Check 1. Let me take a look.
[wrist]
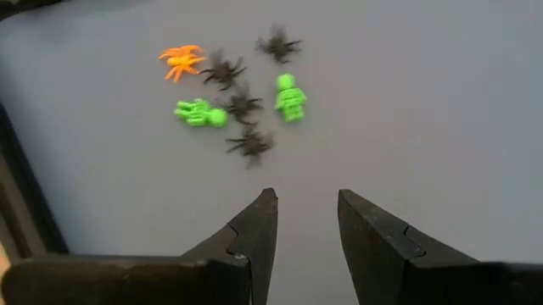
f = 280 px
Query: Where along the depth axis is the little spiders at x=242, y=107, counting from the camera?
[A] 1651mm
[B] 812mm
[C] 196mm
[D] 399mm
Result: C
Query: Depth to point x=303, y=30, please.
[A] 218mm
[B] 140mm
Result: A
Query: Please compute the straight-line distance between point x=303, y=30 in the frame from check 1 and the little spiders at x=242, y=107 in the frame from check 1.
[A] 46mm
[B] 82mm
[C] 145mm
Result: B
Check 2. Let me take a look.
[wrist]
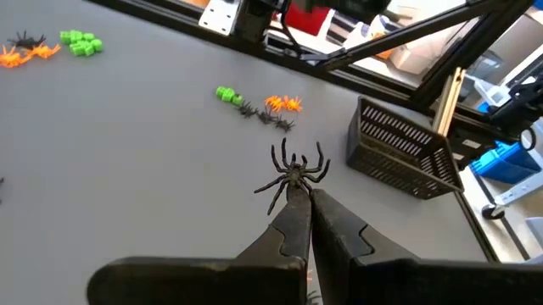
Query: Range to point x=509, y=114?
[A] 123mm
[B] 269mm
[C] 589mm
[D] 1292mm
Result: C
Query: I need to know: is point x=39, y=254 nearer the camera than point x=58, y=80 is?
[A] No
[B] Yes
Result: B
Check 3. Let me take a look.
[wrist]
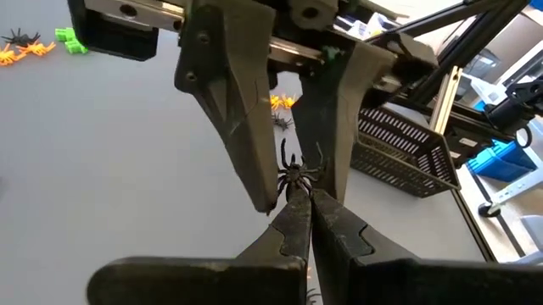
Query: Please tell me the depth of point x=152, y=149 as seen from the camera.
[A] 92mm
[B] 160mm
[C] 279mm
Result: C
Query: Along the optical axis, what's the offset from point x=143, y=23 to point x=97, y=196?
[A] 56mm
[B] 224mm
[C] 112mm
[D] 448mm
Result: C
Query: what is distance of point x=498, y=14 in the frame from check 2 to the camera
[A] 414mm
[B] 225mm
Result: A
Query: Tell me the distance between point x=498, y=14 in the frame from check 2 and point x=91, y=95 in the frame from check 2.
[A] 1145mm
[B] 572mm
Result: B
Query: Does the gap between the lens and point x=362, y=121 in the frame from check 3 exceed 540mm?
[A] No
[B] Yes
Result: A
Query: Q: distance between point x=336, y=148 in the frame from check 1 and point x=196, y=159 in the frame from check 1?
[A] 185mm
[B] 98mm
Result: B
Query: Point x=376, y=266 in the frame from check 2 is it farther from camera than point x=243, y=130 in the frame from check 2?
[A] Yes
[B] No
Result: B
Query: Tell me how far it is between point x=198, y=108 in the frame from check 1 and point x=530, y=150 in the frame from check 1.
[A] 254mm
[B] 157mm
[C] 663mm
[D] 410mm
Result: A
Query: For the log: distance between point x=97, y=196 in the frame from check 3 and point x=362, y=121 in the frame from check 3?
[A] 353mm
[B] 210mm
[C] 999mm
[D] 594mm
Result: A
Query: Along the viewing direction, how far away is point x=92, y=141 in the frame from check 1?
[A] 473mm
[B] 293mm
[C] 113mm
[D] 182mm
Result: D
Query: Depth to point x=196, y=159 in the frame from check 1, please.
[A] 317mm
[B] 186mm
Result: B
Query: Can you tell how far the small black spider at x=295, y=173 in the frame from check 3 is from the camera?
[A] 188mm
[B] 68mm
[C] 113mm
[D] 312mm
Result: C
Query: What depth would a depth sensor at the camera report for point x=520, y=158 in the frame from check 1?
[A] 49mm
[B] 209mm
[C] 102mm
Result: B
